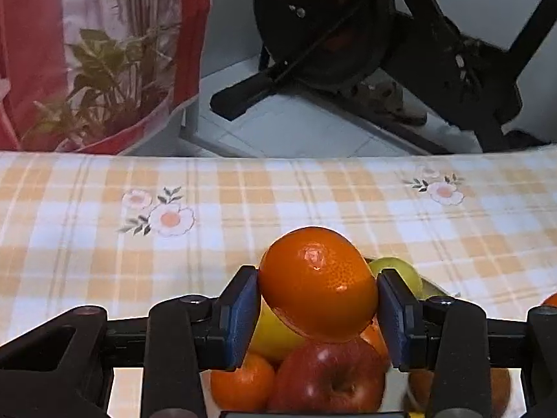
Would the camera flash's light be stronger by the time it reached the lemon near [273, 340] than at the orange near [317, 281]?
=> no
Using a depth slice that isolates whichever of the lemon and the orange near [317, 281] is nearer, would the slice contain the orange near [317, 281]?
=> yes
